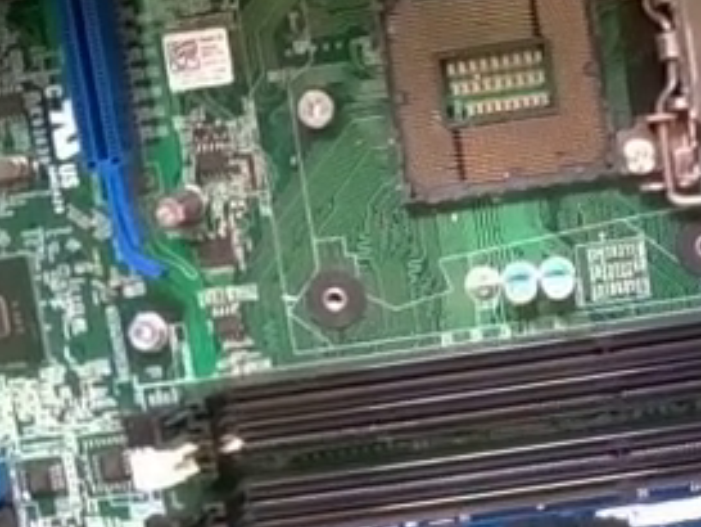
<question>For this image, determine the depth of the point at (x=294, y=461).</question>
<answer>20.8 cm.</answer>
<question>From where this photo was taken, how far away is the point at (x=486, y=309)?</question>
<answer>20.3 cm.</answer>
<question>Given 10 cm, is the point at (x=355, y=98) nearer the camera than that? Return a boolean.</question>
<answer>False</answer>
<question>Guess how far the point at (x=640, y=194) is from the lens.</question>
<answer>19.5 cm.</answer>
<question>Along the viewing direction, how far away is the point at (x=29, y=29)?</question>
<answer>21.0 cm.</answer>
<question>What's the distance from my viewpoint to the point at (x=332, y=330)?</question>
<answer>20.8 cm.</answer>
